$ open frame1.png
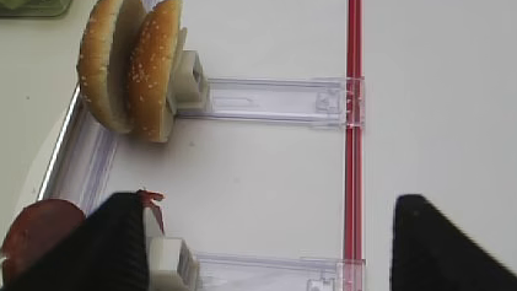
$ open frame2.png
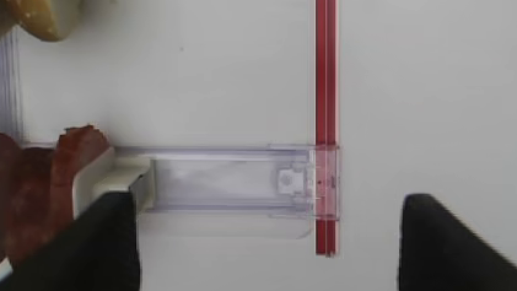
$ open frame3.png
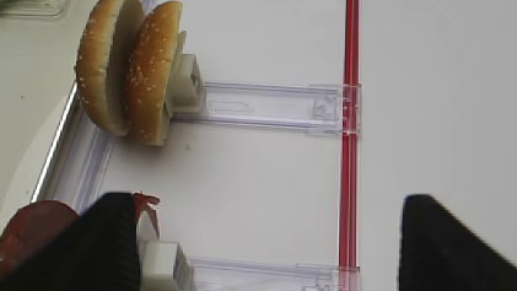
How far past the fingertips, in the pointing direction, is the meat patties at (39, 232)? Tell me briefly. 6.3 in more.
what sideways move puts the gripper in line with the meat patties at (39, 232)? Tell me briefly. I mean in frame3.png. It comes to 4.6 in left.
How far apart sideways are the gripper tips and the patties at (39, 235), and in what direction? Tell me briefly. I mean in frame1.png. Roughly 4.6 in left.
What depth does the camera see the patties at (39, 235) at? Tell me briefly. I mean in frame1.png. I'd say 12.2 in.
